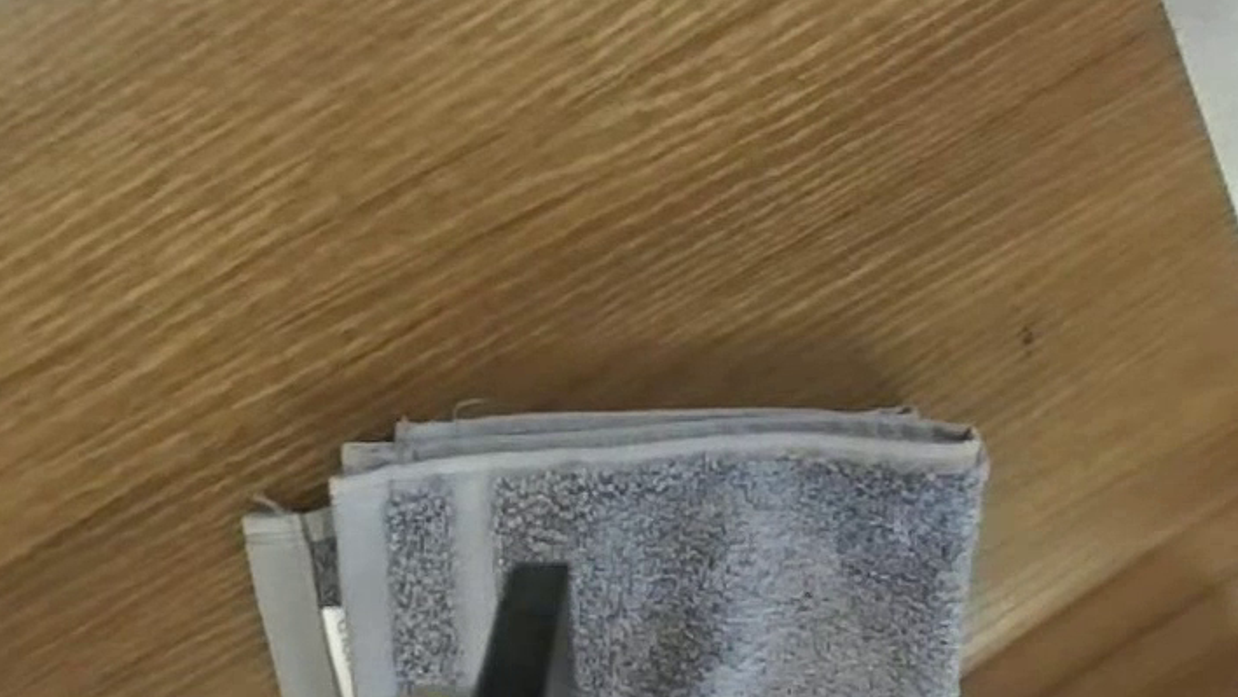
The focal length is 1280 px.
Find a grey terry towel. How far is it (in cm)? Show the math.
Pixel: (756, 533)
Endpoints: (343, 599), (959, 664)
Size in the image = √((959 - 343)² + (664 - 599)²) = 619 px
Real size ≈ 16.3 cm
Depth = focal length · real size / size in the image = 1280 · 16.3 / 619 = 33.7 cm
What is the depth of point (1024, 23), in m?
0.322
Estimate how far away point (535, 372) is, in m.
0.324
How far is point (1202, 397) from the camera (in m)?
0.367
